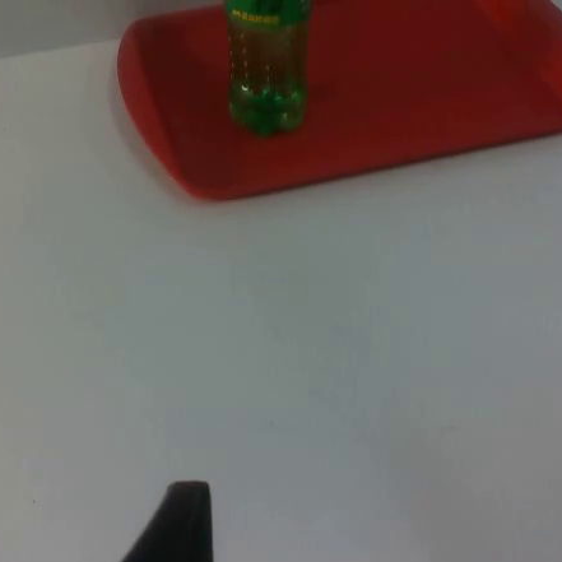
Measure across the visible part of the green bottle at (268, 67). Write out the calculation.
Physical size ≈ 5.6 cm
Edge pixels: (231, 67), (305, 67)
Apparent size = 305 - 231 = 74 px
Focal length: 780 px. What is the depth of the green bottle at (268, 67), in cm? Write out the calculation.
Distance from the camera = focal length × physical size / apparent size = 780 × 5.6 / 74 = 59.0 cm
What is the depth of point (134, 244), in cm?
55.7
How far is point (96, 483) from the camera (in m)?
0.439
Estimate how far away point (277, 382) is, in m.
0.478
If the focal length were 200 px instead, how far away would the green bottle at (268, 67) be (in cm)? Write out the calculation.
Distance from the camera = focal length × physical size / apparent size = 200 × 5.6 / 74 = 15.1 cm
